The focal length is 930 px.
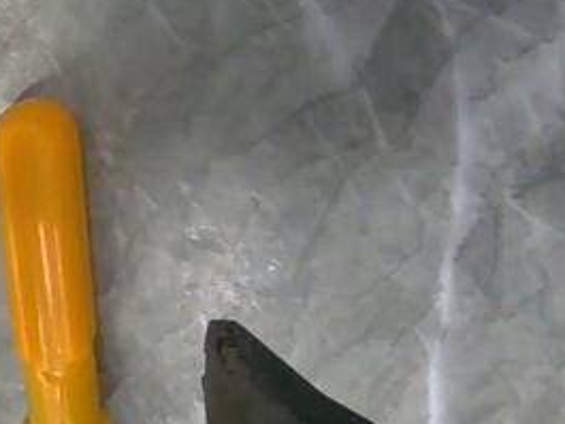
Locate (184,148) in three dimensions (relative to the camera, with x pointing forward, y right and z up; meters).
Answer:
(0.178, -0.019, 0.012)

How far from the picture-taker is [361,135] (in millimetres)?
179

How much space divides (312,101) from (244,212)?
0.083 ft

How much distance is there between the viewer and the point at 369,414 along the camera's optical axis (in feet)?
0.666

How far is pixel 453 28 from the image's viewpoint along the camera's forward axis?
6.76 inches

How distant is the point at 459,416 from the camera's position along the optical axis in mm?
204

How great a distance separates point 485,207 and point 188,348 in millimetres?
65

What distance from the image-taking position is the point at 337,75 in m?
0.174

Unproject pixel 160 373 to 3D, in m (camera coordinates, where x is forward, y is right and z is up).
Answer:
(0.198, -0.026, -0.035)

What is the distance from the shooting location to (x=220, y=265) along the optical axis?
0.188 meters

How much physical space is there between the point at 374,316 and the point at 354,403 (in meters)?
0.021

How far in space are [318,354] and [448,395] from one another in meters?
0.028

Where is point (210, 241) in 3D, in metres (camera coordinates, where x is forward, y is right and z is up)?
(0.186, -0.015, -0.006)

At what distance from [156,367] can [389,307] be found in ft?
0.162

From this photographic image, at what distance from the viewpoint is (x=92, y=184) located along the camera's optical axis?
7.09 inches

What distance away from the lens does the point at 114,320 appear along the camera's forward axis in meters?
0.192

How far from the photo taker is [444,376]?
20.0cm
